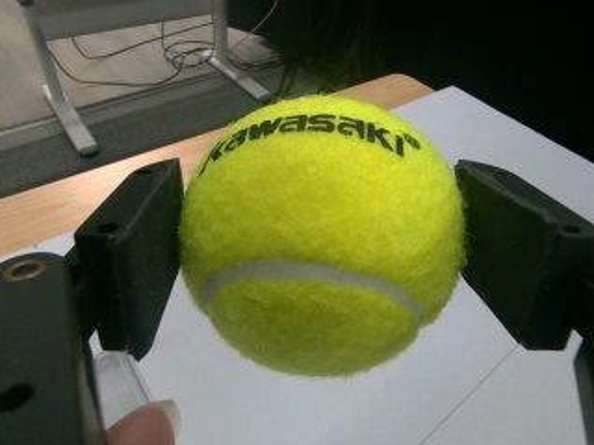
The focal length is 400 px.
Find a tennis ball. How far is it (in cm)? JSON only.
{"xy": [322, 219], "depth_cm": 8.0}
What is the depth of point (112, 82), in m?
1.88
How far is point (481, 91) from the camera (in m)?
1.33
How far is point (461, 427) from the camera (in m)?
0.27
